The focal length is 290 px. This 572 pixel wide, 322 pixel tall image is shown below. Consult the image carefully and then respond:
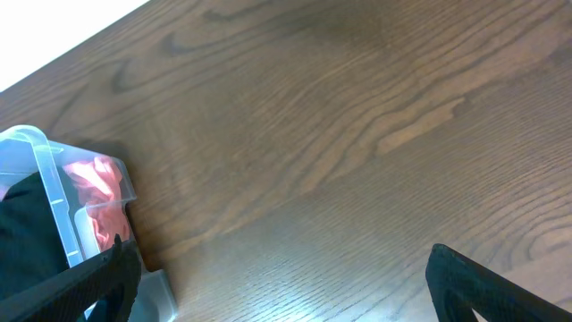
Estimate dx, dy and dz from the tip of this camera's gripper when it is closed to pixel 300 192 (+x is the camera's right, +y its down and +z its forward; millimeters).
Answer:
(22, 6, 270)

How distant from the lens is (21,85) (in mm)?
444

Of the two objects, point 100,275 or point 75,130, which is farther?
point 75,130

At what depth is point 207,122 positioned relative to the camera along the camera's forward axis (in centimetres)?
39.1

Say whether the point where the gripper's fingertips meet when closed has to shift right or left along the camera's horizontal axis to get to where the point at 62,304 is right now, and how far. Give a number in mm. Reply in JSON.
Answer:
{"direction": "left", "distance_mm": 48}

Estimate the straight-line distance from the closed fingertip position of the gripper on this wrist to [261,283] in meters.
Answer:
0.297

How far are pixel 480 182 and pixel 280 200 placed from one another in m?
0.236

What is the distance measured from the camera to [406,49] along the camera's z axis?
0.358 m

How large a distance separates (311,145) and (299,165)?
29 millimetres

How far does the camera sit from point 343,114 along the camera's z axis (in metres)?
0.364

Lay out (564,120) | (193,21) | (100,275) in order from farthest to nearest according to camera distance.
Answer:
(193,21) → (564,120) → (100,275)

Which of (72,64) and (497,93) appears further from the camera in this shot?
(72,64)

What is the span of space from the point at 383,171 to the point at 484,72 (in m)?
0.167

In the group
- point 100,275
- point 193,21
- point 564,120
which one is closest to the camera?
point 100,275

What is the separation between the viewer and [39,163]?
0.898 feet

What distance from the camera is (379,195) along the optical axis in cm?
35.0

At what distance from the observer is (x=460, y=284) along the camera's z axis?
0.079 m

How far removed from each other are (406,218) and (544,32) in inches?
10.61

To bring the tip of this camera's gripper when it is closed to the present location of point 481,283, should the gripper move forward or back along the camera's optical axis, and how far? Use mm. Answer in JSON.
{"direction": "back", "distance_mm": 24}

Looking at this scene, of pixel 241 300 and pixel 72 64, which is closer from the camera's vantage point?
pixel 241 300

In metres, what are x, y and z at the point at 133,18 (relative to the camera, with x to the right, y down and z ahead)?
(-0.220, -0.207, 0.422)

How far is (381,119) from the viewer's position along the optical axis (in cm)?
35.6

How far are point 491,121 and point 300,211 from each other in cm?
24.9

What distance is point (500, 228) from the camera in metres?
0.327

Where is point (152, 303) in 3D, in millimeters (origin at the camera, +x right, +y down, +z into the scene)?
(-154, 169, 339)

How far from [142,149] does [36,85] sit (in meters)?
0.211

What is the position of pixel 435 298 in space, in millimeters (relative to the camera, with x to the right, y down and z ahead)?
(48, 44, 91)
